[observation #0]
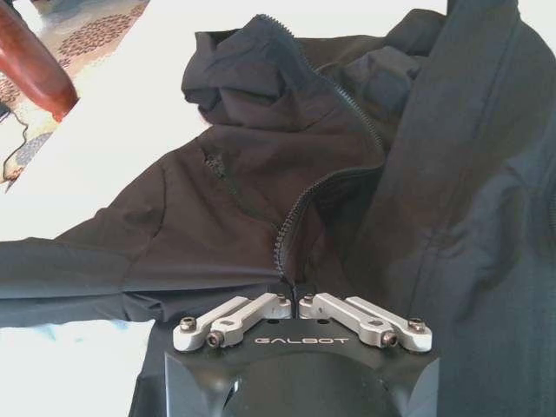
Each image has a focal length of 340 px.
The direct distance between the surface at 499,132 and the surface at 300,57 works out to 0.20m.
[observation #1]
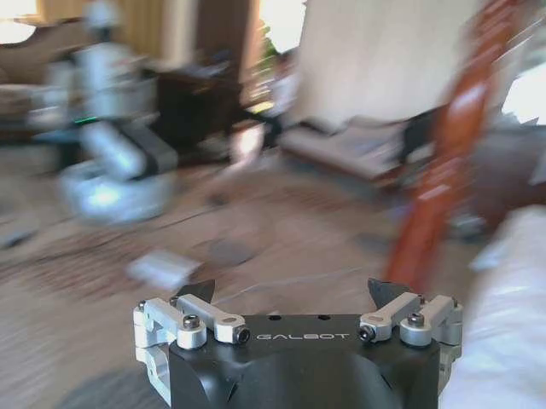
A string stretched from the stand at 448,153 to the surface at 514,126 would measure 2.59m.
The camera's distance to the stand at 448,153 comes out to 0.56m.
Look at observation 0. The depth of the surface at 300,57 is 0.36m.
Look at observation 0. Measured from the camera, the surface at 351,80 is 0.37m away.
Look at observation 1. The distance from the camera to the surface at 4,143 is 2.62m.
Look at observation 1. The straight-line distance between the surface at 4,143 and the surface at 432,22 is 3.89m.
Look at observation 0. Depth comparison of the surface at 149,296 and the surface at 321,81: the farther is the surface at 321,81.
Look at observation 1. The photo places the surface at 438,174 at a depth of 0.57m.
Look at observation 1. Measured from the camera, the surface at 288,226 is 2.31m away.
